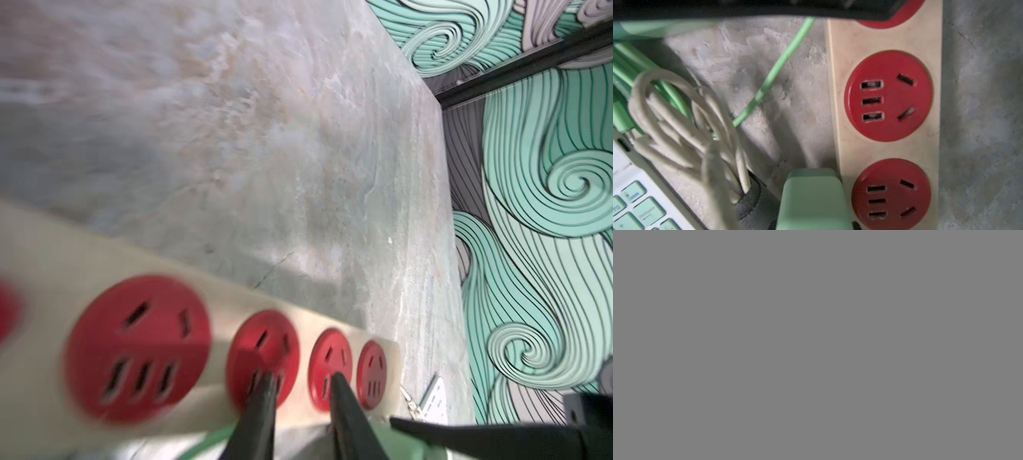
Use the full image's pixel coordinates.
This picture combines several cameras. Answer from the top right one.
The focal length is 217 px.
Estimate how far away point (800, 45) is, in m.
0.116
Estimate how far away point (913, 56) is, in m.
0.088
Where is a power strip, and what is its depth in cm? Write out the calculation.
Pixel: (887, 150)
Edges: (831, 101), (940, 103)
Apparent span = sqrt((940 - 831)^2 + (103 - 101)^2) = 109 px
Actual span: about 4.6 cm
Distance from the camera = focal length * actual span / apparent span = 217 * 4.6 / 109 = 9.2 cm
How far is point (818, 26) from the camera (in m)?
0.114
